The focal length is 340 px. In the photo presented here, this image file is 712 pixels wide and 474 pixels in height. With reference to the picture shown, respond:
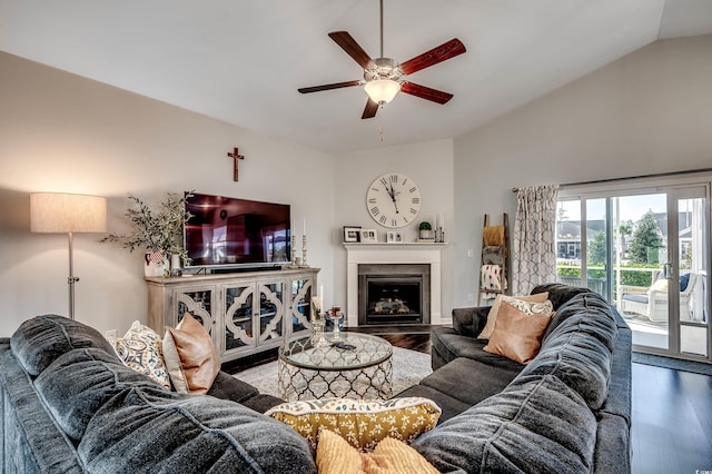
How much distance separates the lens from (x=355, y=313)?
521 cm

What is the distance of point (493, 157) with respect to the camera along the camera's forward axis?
4977mm

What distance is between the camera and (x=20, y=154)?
2580 millimetres

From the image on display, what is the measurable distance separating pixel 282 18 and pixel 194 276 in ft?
7.73

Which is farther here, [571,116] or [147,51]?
[571,116]

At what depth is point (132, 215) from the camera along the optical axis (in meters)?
3.17

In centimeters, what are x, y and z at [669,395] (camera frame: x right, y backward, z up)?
(269, -291, -136)

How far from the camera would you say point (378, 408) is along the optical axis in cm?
96

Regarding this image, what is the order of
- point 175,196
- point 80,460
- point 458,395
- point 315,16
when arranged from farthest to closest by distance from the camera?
1. point 175,196
2. point 315,16
3. point 458,395
4. point 80,460

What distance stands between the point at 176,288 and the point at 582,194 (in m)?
4.79

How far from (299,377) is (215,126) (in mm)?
2876

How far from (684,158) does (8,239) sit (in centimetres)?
632

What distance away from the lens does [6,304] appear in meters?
2.51

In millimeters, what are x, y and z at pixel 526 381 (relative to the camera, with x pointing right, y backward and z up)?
(539, -1068, -455)

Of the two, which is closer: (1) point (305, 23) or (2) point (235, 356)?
(1) point (305, 23)

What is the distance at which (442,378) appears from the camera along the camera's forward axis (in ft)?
6.75

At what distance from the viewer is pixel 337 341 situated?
280cm

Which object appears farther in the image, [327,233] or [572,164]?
[327,233]

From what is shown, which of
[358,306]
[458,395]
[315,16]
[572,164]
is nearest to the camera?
[458,395]

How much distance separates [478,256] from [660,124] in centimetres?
256

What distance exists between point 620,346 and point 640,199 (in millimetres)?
3142

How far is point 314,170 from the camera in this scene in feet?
17.0

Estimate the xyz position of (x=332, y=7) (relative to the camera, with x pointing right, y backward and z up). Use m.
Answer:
(-0.17, -2.47, 1.68)
